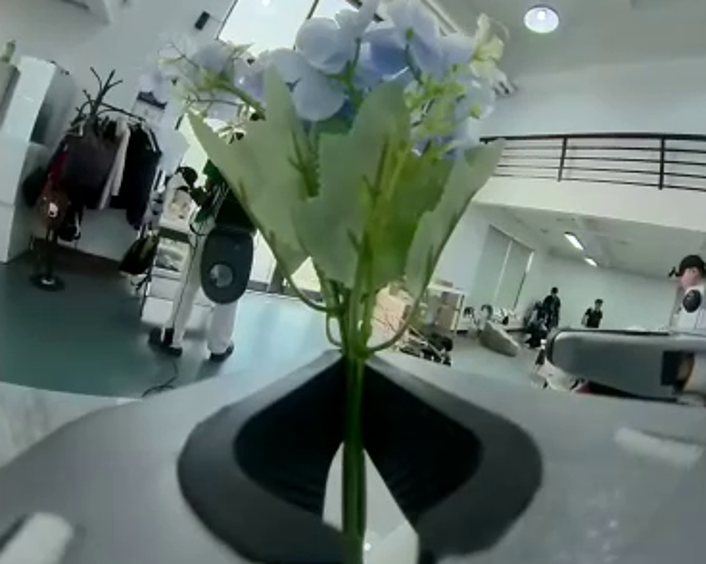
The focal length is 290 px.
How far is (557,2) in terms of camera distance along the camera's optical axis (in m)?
2.709

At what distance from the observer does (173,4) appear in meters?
1.708

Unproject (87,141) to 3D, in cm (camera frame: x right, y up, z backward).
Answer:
(-183.2, 85.3, -138.6)

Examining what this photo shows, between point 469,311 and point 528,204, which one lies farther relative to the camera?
point 469,311

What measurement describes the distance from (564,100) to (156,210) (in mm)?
5925

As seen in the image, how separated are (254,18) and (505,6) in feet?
13.944

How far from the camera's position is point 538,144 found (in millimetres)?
3939

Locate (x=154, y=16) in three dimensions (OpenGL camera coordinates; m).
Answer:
(-1.941, 2.412, -1.666)

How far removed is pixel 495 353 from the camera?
16.343 ft

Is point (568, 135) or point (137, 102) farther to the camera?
point (568, 135)

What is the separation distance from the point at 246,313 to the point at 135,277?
3.705ft

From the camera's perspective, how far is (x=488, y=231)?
5705mm

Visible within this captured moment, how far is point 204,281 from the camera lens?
64.53 inches

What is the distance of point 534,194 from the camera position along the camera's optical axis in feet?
12.847

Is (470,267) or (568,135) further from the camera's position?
(470,267)

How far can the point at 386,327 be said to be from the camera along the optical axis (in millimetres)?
3901

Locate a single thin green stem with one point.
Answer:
(353, 493)

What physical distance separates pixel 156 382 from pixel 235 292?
69.8cm
